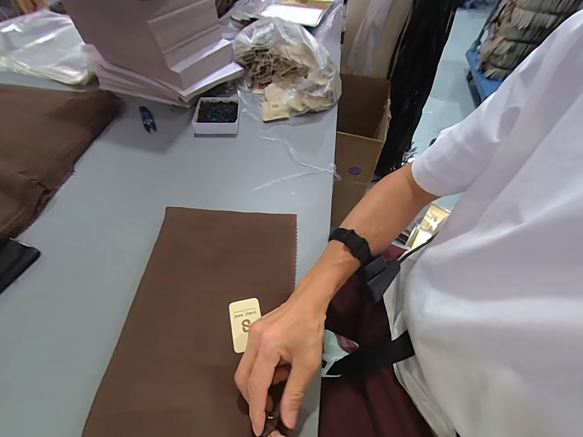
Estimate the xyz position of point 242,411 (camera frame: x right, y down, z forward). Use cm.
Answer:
(-5.4, 21.3, 28.9)

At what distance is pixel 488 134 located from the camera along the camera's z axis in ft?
0.871

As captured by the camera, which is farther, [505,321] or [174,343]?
[174,343]

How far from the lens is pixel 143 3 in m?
0.453

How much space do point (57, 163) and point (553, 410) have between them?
0.793 metres

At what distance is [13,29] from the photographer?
0.944 m

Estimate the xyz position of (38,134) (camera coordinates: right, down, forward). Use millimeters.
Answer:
(-537, -179, 555)

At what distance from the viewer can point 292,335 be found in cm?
28.5

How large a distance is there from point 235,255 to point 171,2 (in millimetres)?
502

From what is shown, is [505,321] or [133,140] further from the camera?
[133,140]

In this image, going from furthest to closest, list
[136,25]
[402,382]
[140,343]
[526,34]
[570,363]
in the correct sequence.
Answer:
[526,34] > [136,25] > [402,382] > [140,343] > [570,363]

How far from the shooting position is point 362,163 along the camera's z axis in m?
0.979

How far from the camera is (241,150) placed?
574 mm

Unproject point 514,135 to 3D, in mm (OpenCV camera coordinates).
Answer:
(209, -78, 245)

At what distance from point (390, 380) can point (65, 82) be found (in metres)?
1.001

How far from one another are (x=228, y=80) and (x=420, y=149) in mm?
1349

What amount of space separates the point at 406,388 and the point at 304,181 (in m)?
0.387

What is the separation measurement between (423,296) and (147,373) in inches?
13.70

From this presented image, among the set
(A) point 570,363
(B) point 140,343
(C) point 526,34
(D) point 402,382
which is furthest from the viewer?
(C) point 526,34

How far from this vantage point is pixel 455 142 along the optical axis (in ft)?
0.985

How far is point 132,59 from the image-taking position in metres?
0.674

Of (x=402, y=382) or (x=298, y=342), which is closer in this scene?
(x=298, y=342)

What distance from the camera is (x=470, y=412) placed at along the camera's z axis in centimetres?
30.3
